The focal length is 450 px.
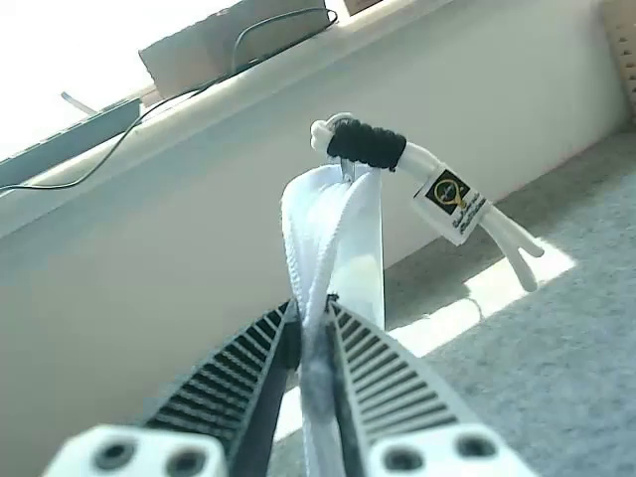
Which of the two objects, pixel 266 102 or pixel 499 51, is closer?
pixel 266 102

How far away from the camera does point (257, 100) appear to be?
44.1 centimetres

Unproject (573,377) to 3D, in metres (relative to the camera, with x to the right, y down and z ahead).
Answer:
(0.168, 0.092, 0.296)

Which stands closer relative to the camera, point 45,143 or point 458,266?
point 45,143

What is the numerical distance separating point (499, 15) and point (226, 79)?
0.312 m

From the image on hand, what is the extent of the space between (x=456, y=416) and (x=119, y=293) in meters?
0.456

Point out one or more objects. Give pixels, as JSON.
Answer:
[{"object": "pouch", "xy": [337, 234]}]

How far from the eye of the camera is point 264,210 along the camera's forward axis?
0.487 m

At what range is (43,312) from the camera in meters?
0.457

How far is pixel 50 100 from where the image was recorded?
75.2cm

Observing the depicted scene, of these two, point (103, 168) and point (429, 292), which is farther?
point (429, 292)

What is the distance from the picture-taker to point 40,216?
416 mm

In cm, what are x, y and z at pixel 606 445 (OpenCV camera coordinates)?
(15.9, 11.4, 24.6)

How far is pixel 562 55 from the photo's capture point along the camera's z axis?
0.531 m

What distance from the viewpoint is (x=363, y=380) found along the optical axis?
0.094m

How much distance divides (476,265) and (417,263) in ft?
0.245

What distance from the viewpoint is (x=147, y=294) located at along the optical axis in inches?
18.88

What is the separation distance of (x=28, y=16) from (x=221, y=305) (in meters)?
0.582
